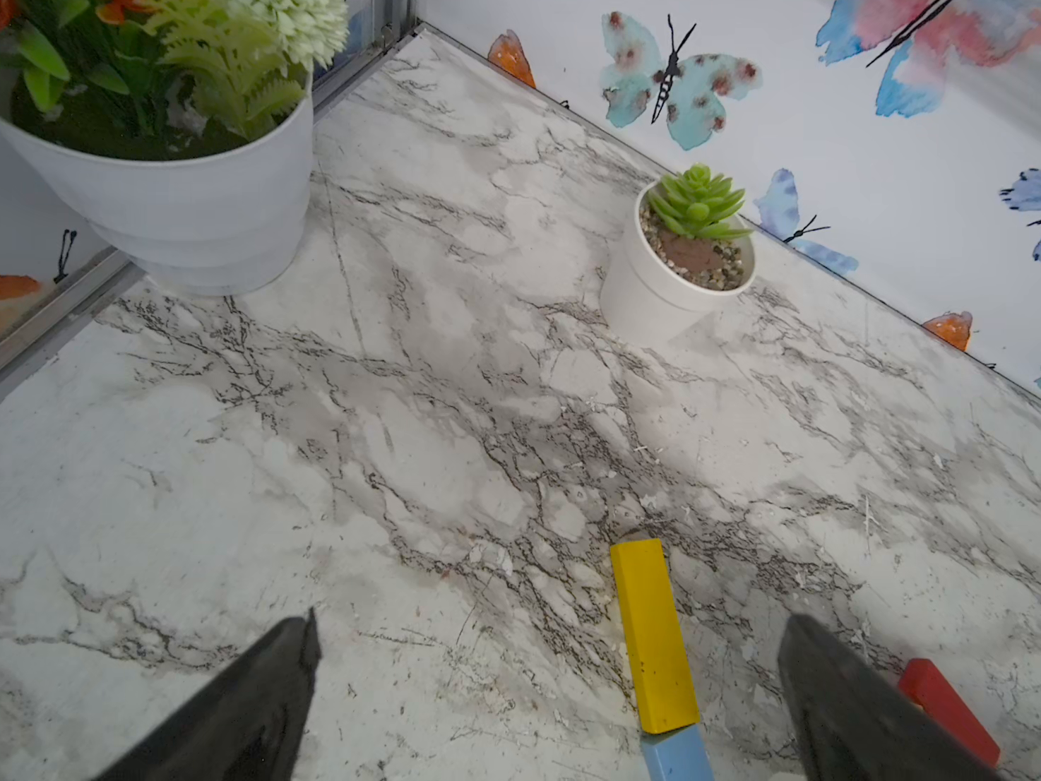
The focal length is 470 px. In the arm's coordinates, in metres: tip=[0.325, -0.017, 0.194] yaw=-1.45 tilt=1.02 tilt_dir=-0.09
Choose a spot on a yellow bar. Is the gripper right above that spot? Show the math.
Yellow bar: at (655, 638)
Where the gripper would land: (424, 647)
Error right in the image ~ 0.126 m
Error up in the image ~ 0.004 m
Image right, in the arm's axes = (cos(yaw), sin(yaw)) = (cos(-1.45), sin(-1.45)) = (0.121, -0.993)
Image up, in the arm's axes = (-sin(yaw), cos(yaw)) = (0.993, 0.121)
Move = error right * image right + error up * image up = 0.126 * (0.121, -0.993) + 0.004 * (0.993, 0.121) = (0.019, -0.125) m
Target = tip + move = (0.325, -0.017) + (0.019, -0.125) = (0.344, -0.142) m
Length of the move = sqrt(0.019**2 + (-0.125)**2) = 0.126 m
Lined up (within 0.02 m)? 0.126 >= 0.02, so no
